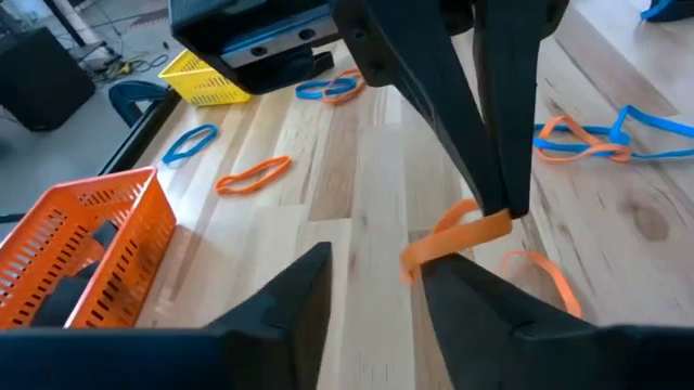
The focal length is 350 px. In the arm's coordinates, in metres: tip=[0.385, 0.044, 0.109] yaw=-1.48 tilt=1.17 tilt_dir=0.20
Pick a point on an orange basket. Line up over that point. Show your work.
Orange basket: pixel (121, 198)
Where the gripper would land: (423, 385)
Offset right in the picture ≈ -0.241 m
Offset up in the picture ≈ 0.162 m
Picture right, in the arm's axes = (cos(yaw), sin(yaw)) = (cos(-1.48), sin(-1.48)) = (0.091, -0.996)
Picture up, in the arm's axes = (-sin(yaw), cos(yaw)) = (0.996, 0.091)
Move = offset right × picture right + offset up × picture up = -0.241 × (0.091, -0.996) + 0.162 × (0.996, 0.091) = (0.139, 0.255) m
Goal = tip + move = (0.385, 0.044) + (0.139, 0.255) = (0.524, 0.299) m
Distance to move = √(0.139² + 0.255²) = 0.290 m
Lined up to begin with (within 0.02 m)? 0.290 ≥ 0.02, so no
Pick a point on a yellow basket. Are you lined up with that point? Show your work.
Yellow basket: pixel (203, 87)
Where the gripper would land: (423, 385)
Offset right in the picture ≈ -0.220 m
Offset up in the picture ≈ 0.355 m
Picture right, in the arm's axes = (cos(yaw), sin(yaw)) = (cos(-1.48), sin(-1.48)) = (0.091, -0.996)
Picture up, in the arm's axes = (-sin(yaw), cos(yaw)) = (0.996, 0.091)
Move = offset right × picture right + offset up × picture up = -0.220 × (0.091, -0.996) + 0.355 × (0.996, 0.091) = (0.334, 0.251) m
Goal = tip + move = (0.385, 0.044) + (0.334, 0.251) = (0.719, 0.295) m
Distance to move = √(0.334² + 0.251²) = 0.418 m
Lined up (within 0.02 m)? 0.418 ≥ 0.02, so no
